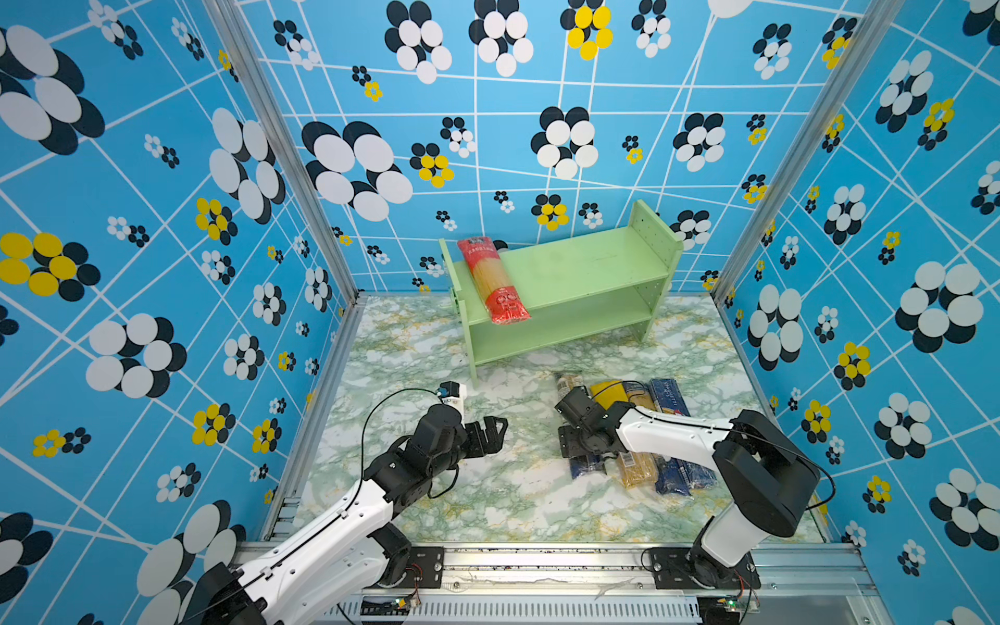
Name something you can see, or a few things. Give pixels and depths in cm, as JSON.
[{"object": "red spaghetti package", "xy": [505, 304], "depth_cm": 76.4}, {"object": "aluminium base rail", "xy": [420, 585], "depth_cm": 73.0}, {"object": "green two-tier wooden shelf", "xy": [601, 283], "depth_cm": 87.3}]
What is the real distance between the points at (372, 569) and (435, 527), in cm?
20.7
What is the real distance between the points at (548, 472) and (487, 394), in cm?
24.9
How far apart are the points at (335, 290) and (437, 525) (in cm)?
76.0
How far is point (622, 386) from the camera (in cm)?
98.4
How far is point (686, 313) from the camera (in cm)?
117.4
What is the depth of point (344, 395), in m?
1.00
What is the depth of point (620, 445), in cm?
64.2
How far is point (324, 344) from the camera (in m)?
1.12
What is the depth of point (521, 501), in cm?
83.5
